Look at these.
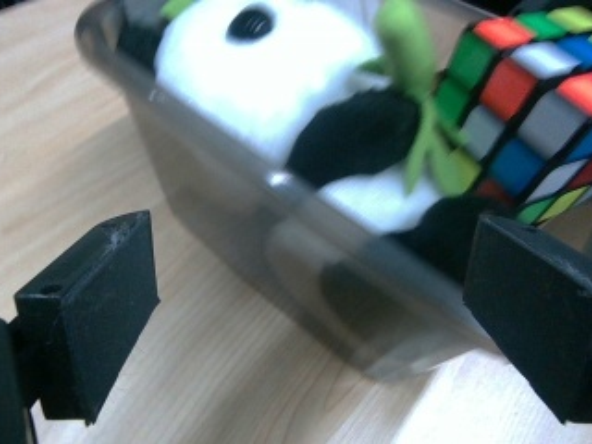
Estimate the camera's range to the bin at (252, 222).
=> 7.4in
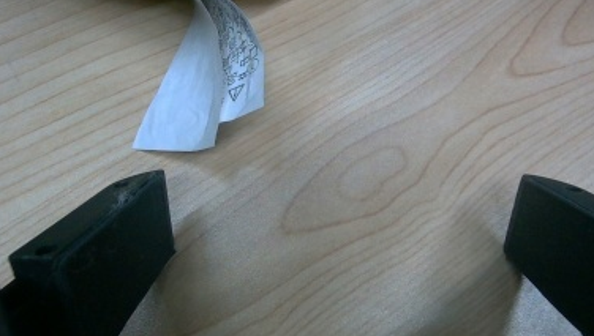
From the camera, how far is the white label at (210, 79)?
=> 4.5in
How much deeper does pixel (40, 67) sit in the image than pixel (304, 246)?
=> 1.2in
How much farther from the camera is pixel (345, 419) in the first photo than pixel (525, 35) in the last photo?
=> 3.3in
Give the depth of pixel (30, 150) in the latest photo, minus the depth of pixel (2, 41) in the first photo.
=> -10.1in
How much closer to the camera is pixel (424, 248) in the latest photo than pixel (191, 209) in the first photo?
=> 5.6in
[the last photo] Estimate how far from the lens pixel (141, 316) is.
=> 3.5in
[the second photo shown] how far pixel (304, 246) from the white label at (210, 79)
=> 2.5in
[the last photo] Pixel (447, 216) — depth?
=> 3.9in
